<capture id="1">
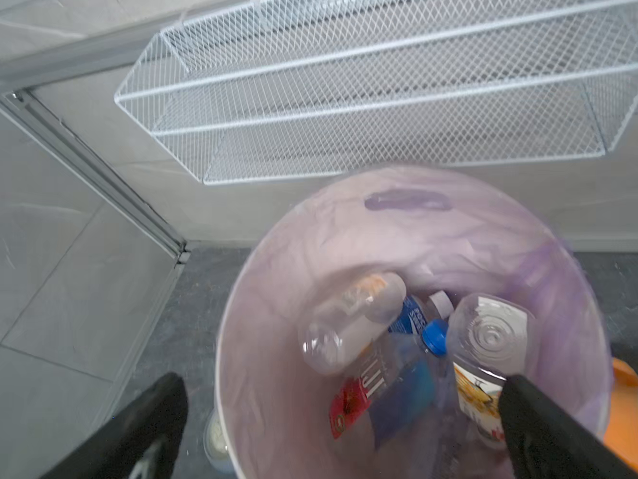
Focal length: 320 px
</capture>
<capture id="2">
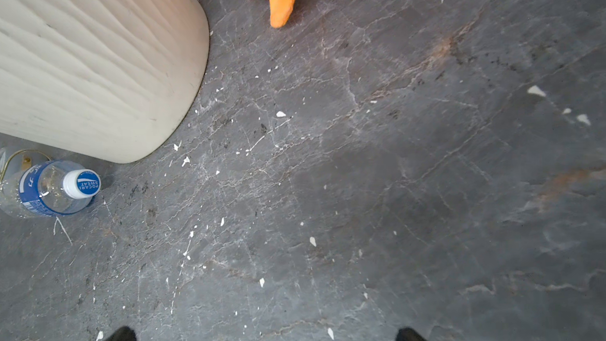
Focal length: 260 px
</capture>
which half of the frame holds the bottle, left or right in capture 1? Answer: right
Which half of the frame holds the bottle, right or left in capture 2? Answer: left
